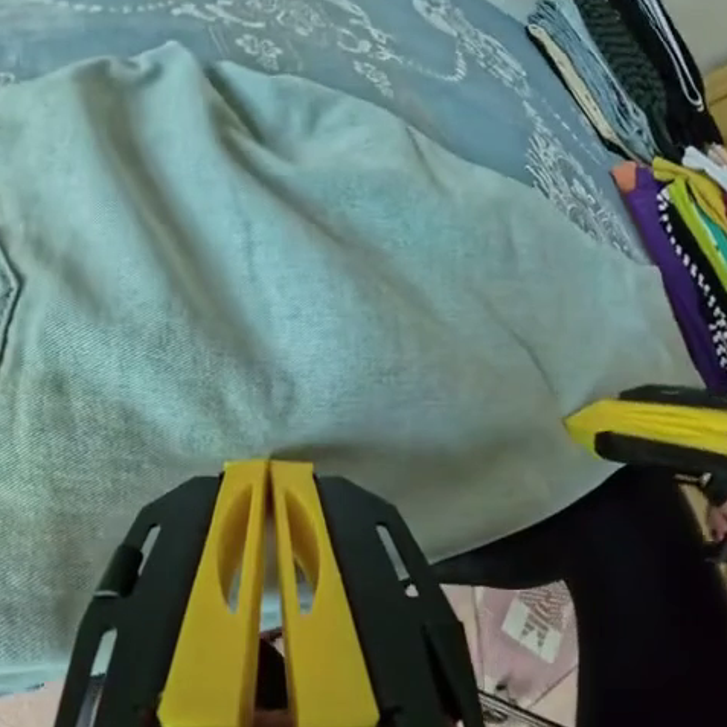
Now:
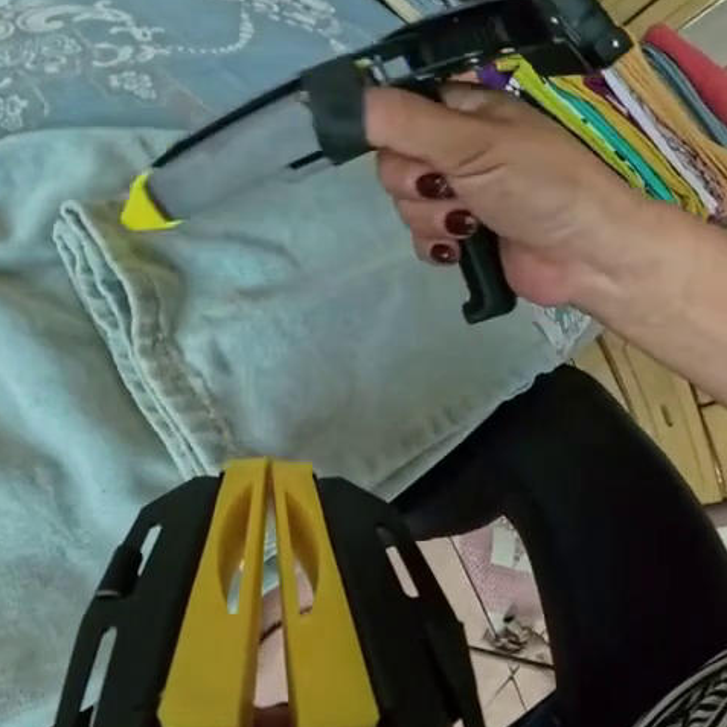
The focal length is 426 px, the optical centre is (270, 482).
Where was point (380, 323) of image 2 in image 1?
[552, 368]
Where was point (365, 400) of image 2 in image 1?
[535, 427]
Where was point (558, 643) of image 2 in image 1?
[596, 700]
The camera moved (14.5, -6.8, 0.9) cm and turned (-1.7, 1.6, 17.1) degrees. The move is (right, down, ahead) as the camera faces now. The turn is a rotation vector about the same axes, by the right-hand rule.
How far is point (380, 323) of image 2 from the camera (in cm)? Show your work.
Match in image 1: (552, 368)
Lens distortion: too large to triangulate
Estimated depth ≈ 41.1 cm
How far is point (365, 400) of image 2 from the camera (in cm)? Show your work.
Match in image 1: (535, 427)
Lens distortion: too large to triangulate
Estimated depth ≈ 38.4 cm
